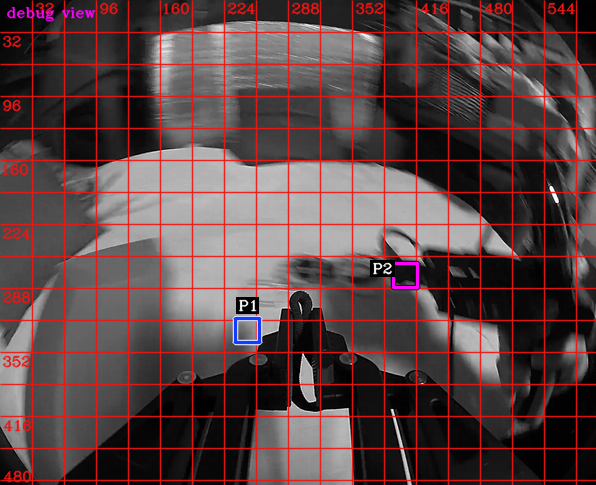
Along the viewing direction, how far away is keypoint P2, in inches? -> That's 7.1 inches.
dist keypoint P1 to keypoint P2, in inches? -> Straight line: 6.9 inches.
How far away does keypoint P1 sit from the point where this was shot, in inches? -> Estimated at 9.7 inches.
